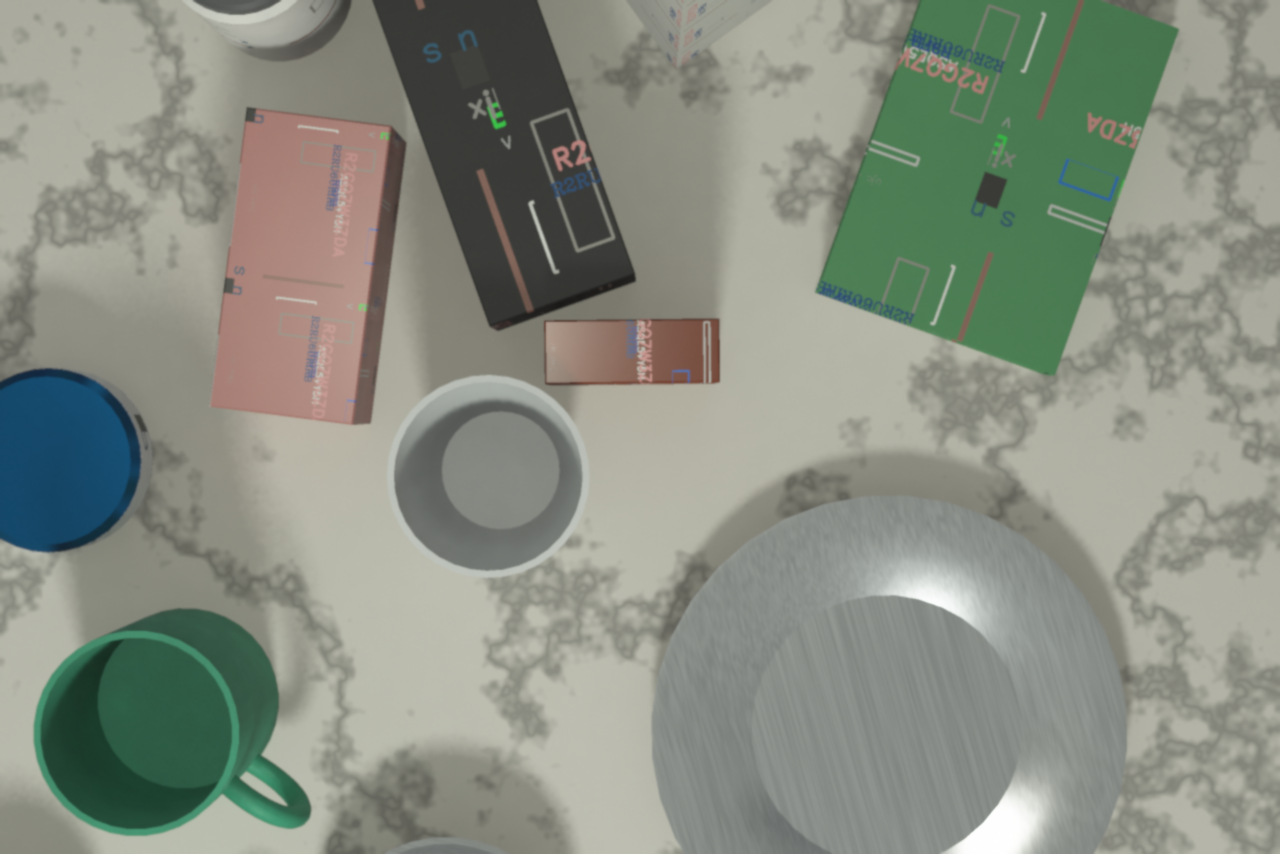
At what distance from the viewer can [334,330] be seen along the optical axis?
108.2 centimetres

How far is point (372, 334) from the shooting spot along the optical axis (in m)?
1.113

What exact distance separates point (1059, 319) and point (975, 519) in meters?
0.101

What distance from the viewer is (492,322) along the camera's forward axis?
1.087m

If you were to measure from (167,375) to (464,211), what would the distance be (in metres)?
0.176

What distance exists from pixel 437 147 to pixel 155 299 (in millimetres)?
168

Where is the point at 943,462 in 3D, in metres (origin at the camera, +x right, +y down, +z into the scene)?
(0.143, 0.017, 1.156)

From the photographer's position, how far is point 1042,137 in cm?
113.3

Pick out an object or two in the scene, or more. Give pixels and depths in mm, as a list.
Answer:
- mug (164, 726): 1153 mm

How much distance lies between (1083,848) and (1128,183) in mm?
313

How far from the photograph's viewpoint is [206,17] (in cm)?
103.5

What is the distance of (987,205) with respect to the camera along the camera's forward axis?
3.717 feet

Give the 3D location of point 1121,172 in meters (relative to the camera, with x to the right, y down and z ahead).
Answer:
(0.223, -0.118, 1.133)

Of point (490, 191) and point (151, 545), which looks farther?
point (151, 545)

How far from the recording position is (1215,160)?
115.4 cm

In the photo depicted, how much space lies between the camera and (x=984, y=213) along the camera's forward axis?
113.3 centimetres

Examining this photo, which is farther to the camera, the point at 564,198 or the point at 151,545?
the point at 151,545
